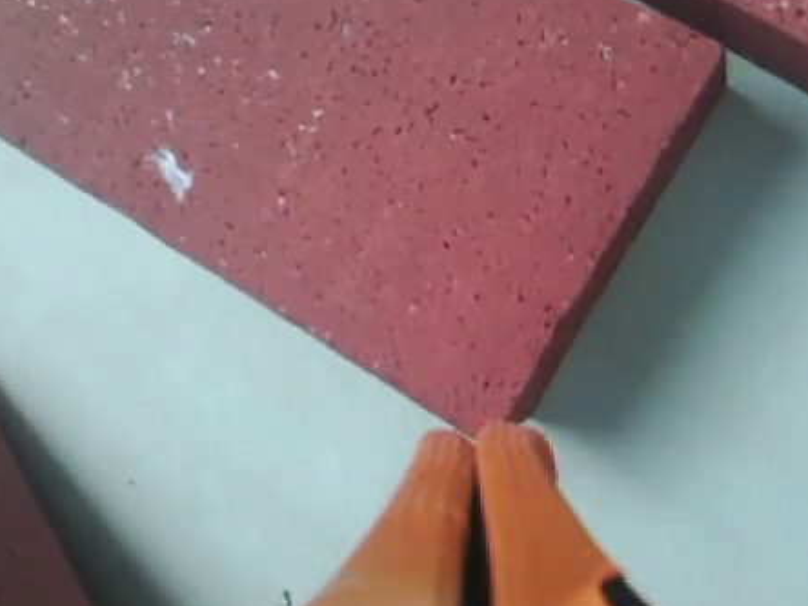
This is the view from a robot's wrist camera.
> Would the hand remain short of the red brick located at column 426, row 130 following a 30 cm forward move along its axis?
nope
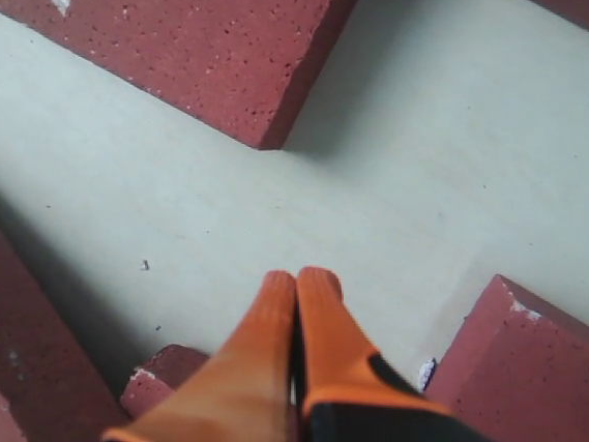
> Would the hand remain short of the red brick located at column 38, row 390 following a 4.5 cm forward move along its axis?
yep
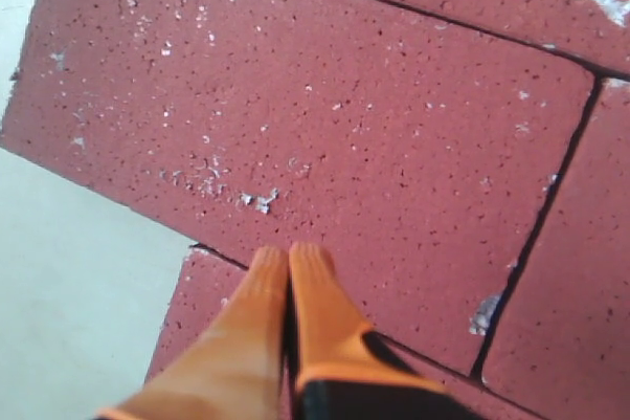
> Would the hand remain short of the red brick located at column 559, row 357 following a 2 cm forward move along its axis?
yep
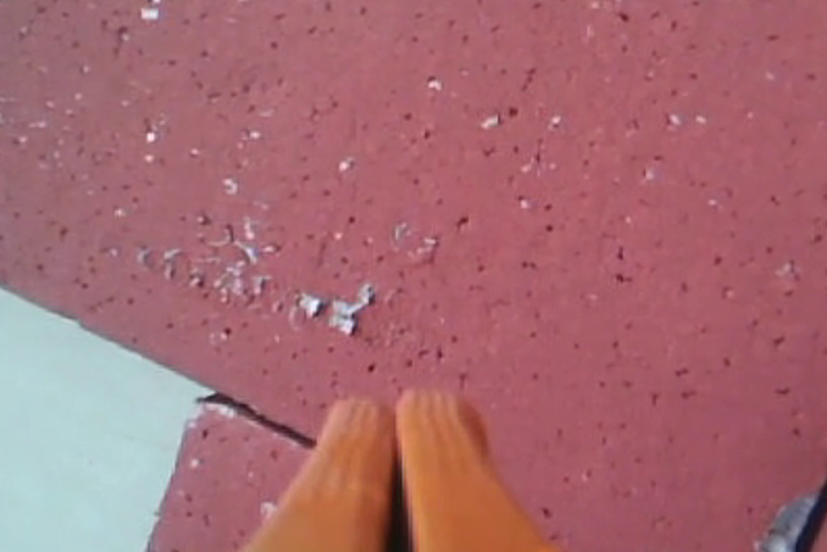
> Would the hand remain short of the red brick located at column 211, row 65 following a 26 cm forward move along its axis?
nope
